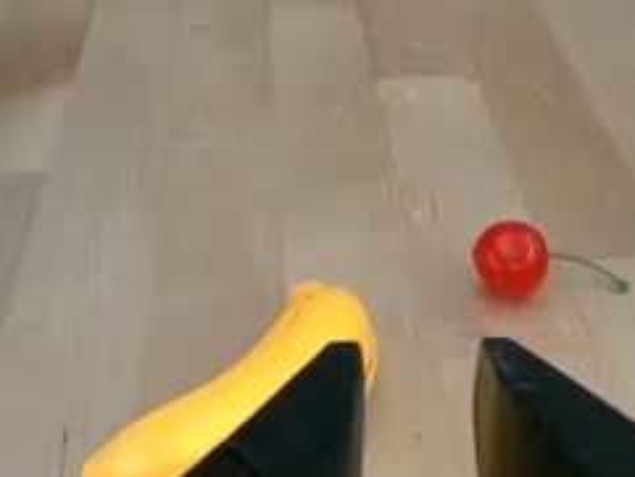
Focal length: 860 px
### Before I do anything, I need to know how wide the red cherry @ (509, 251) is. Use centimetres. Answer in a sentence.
The red cherry @ (509, 251) is roughly 2.4 cm across.

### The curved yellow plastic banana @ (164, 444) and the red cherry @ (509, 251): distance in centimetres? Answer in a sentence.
Taking depth into account, the curved yellow plastic banana @ (164, 444) and the red cherry @ (509, 251) are 12.8 cm apart.

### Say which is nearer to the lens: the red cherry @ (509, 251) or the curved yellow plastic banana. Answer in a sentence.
Weighing the red cherry @ (509, 251) against the curved yellow plastic banana for camera distance, the nearer is the curved yellow plastic banana.

